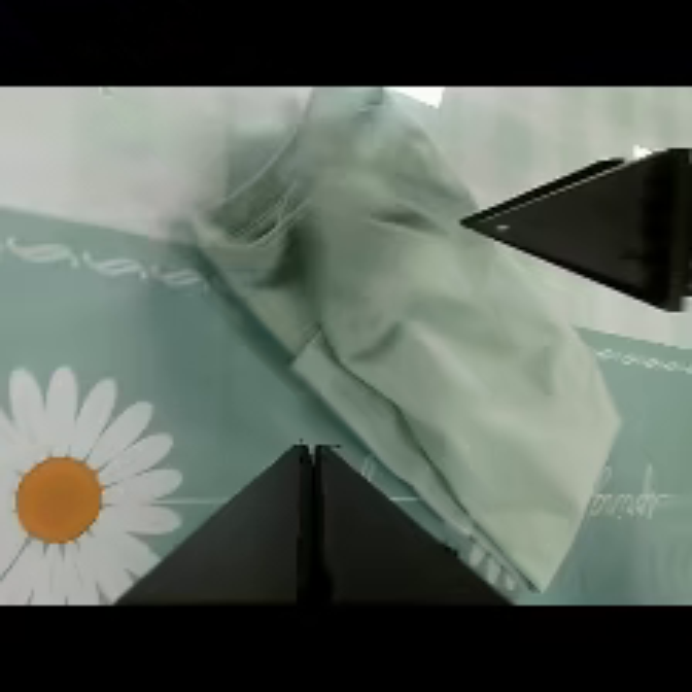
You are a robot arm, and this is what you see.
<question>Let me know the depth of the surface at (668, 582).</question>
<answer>approx. 62.6 cm</answer>
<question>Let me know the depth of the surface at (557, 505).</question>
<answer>approx. 54.5 cm</answer>
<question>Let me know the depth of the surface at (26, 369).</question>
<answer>approx. 32.8 cm</answer>
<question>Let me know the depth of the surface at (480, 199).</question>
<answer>approx. 53.3 cm</answer>
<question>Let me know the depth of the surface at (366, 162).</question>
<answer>approx. 44.8 cm</answer>
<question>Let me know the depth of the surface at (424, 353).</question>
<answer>approx. 47.9 cm</answer>
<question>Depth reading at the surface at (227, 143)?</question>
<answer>approx. 41.1 cm</answer>
